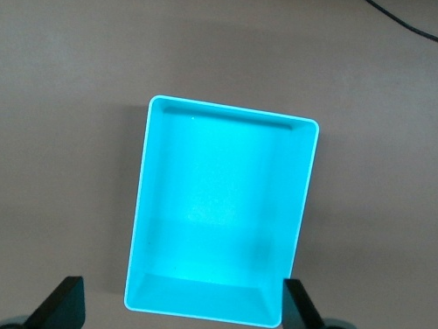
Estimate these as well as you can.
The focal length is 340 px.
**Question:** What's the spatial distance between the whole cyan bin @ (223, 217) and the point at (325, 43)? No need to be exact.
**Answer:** around 34 centimetres

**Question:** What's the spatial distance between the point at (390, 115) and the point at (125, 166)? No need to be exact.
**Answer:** around 46 centimetres

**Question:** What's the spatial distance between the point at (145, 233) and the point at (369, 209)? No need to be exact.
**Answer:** around 39 centimetres

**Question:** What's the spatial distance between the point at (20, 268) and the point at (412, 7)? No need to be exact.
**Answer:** around 80 centimetres

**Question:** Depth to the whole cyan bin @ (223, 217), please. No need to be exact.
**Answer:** around 59 centimetres

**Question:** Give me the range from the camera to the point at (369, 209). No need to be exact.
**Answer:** around 60 centimetres

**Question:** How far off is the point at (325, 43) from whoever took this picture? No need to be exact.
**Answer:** around 56 centimetres

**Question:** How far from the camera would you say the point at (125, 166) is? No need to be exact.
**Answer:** around 57 centimetres

